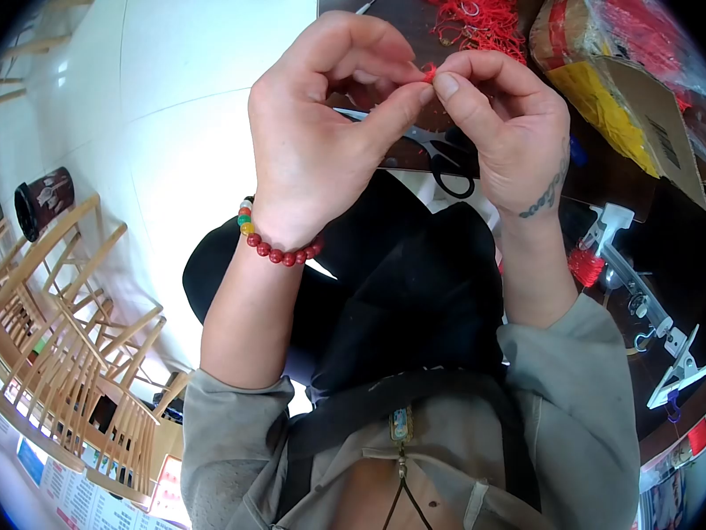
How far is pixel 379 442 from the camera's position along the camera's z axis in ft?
0.57

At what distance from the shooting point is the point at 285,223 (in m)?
0.14

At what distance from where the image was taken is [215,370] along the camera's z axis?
20.5 centimetres

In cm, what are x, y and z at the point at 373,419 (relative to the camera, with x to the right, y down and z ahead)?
(1.7, 12.2, 19.1)

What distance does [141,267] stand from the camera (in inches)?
36.44

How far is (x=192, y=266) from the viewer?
0.26 meters

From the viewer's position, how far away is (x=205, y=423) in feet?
0.61

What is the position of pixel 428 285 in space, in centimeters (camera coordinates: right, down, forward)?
(9.1, 2.4, 31.7)

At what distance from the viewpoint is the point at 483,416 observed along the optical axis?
17.0 centimetres

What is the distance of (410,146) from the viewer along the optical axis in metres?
0.23

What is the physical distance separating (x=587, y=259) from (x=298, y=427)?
0.44m

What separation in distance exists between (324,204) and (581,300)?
26.9 cm

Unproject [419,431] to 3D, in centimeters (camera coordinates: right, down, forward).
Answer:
(5.2, 12.8, 17.8)

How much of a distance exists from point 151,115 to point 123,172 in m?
0.25

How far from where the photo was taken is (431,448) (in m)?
0.16
